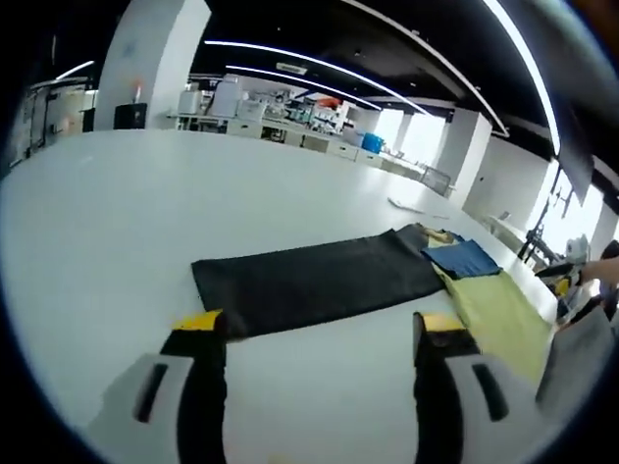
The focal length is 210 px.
**Question:** Need depth of point <283, 55> from the camera. (in cm)
**Answer:** 414.7 cm

**Question:** Point <229, 230> closer than 10 cm to the lens?
**Answer:** no

**Question:** Of point <384, 205> and point <381, 272>, is the latter farther from the camera?
**Answer:** no

